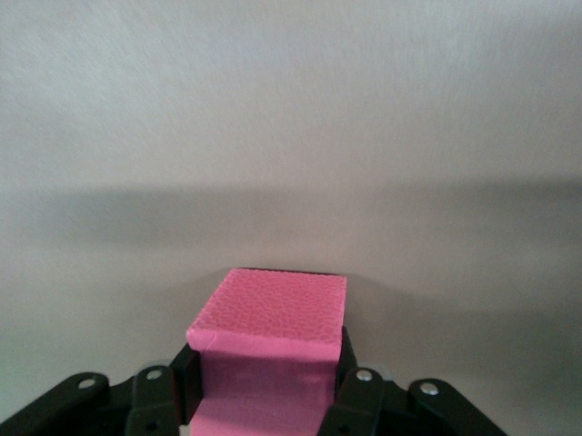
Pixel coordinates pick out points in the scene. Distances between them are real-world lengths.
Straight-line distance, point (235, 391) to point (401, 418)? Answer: Somewhere around 6.1 centimeters.
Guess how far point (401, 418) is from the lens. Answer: Estimated at 10.3 centimeters.
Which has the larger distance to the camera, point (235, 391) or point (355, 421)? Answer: Looks like point (235, 391).
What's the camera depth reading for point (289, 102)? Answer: Its depth is about 16.1 centimeters.
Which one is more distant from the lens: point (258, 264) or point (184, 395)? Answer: The farther one is point (258, 264).
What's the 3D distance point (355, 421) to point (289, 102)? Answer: Roughly 12.9 centimeters in a straight line.
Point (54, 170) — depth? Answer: 18.1 centimeters from the camera.
